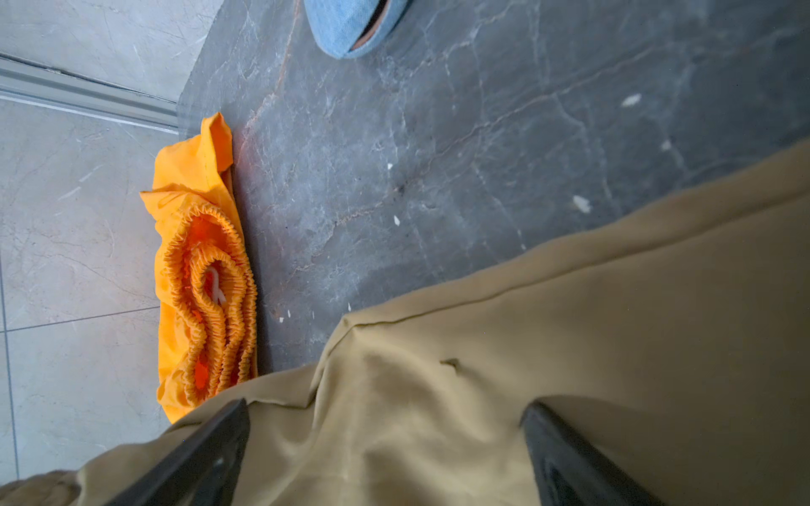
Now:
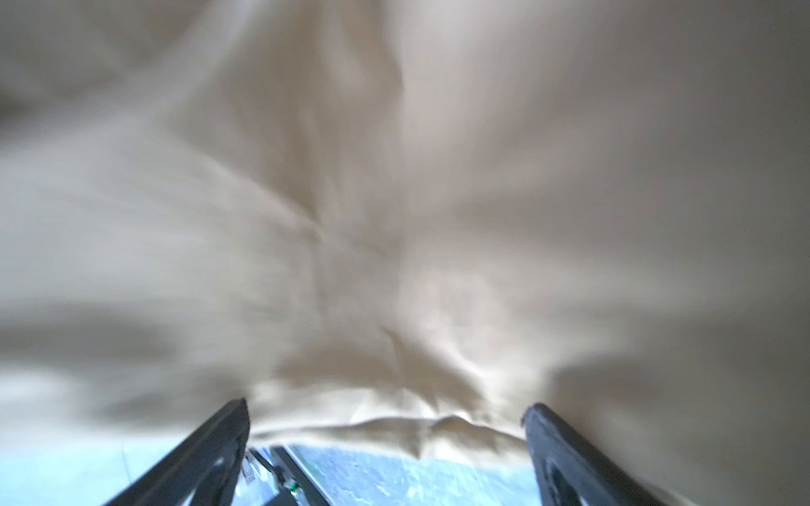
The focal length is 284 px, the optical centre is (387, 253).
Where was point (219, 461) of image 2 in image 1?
on the gripper
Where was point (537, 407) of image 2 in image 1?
on the gripper
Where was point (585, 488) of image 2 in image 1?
on the gripper
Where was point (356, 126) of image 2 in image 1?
out of view
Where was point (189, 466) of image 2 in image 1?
on the gripper
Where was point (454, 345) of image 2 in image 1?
out of view
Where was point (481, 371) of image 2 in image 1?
out of view
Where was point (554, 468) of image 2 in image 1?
on the gripper
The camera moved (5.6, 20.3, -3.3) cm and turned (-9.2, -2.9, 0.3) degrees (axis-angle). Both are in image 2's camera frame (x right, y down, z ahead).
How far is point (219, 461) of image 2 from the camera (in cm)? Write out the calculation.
In image 1: it moves with the camera, so can't triangulate
Depth ≈ 7.8 cm
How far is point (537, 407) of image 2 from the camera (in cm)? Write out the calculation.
In image 1: it moves with the camera, so can't triangulate
Depth ≈ 8.7 cm
